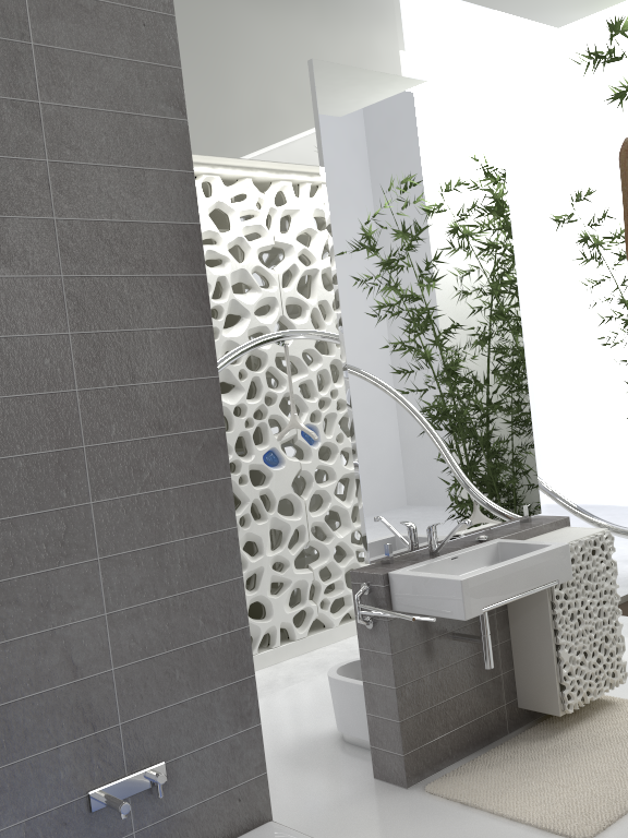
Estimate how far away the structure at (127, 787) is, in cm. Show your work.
Edges: (91, 810), (166, 780)
Real size: about 19.1 cm
Size in pixels = sqrt((166 - 91)^2 + (810 - 780)^2) = 81 px
Focal length: about 970 px
Depth = focal length * real size / size in pixels = 970 * 19.1 / 81 = 228.7 cm
